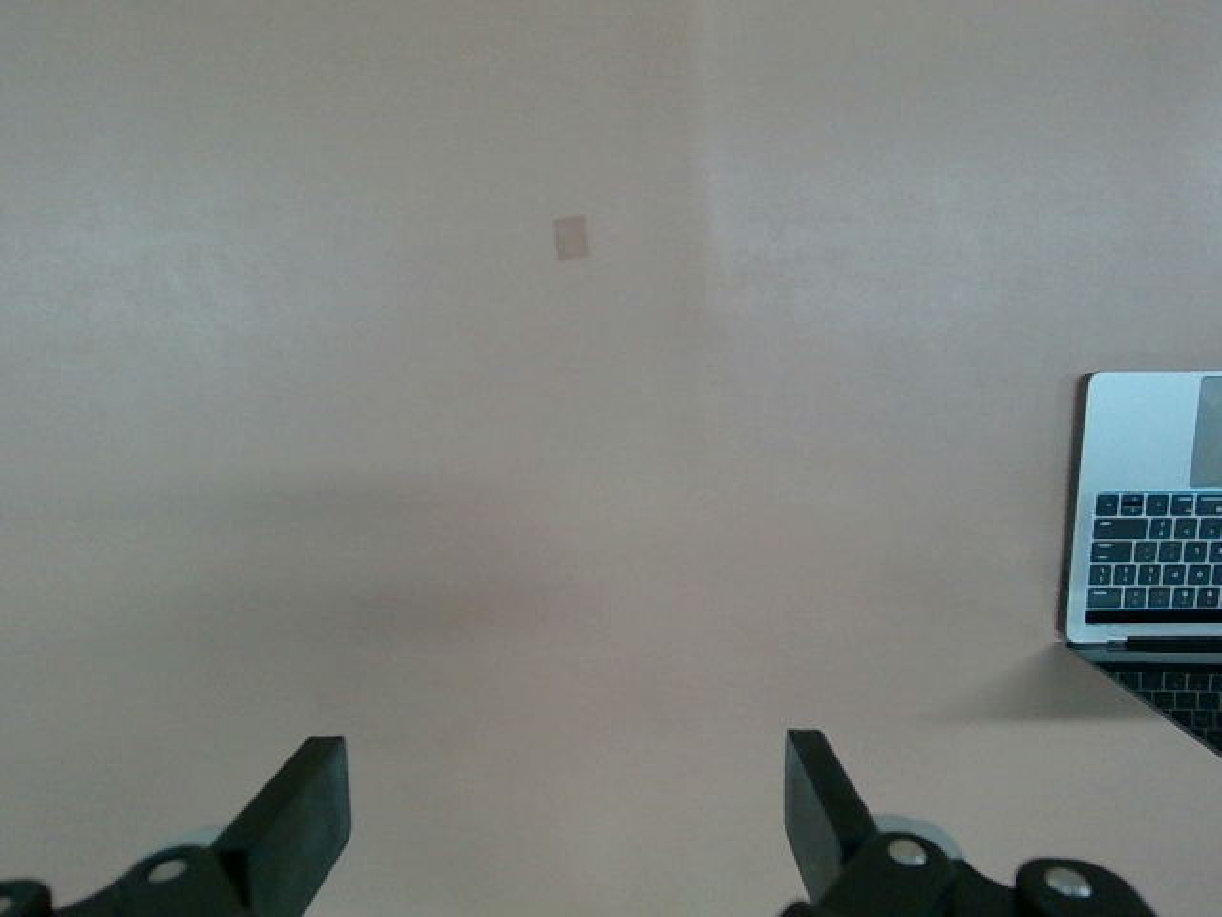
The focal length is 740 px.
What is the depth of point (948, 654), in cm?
58.1
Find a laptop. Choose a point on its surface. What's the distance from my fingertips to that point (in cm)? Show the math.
Where the fingertips would meet: pixel (570, 746), depth: about 16.4 cm
Laptop: pixel (1142, 583), depth: about 56.7 cm
Forward = object depth - fingertip depth = 56.7 - 16.4 = 40.3 cm
Right of the fingertips: about 41.7 cm
Down from the fingertips: about 2.8 cm
Total distance = sqrt(forward^2 + right^2 + down^2) = sqrt(40.3^2 + 41.7^2 + 2.8^2) = 58.1 cm
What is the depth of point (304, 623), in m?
0.584
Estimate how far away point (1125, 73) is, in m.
0.517
